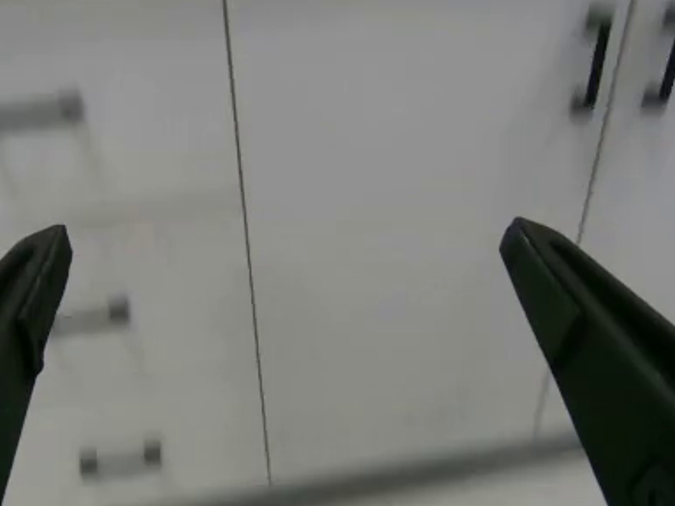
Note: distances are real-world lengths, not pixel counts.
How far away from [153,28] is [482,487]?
791 mm

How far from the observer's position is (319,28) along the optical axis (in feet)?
1.722

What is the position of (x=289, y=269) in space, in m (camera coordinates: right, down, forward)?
(-0.055, 0.019, 0.628)

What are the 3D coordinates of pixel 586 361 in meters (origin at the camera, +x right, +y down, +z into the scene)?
(0.043, 0.019, 0.108)

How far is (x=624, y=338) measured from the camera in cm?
10.1

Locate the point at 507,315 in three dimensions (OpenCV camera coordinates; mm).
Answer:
(207, 79, 750)

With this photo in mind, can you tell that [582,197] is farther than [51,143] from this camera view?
Yes

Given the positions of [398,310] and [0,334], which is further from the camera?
[398,310]

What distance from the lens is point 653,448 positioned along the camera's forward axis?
0.091 metres

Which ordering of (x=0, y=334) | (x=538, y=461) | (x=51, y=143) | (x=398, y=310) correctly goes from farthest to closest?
(x=538, y=461)
(x=398, y=310)
(x=51, y=143)
(x=0, y=334)

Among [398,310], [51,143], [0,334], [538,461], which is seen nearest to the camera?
[0,334]

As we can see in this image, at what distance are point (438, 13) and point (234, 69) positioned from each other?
0.195m

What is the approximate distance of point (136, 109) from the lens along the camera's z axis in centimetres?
50.7

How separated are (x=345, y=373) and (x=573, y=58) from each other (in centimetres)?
42.2

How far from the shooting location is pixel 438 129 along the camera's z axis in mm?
607

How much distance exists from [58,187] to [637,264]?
0.686 meters

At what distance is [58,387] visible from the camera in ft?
1.983

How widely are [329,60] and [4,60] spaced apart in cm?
28.8

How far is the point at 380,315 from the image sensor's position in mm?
693

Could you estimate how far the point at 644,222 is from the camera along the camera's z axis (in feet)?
2.435

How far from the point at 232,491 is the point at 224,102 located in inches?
20.47

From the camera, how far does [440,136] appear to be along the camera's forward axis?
612 millimetres

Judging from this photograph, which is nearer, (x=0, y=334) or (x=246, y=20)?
(x=0, y=334)
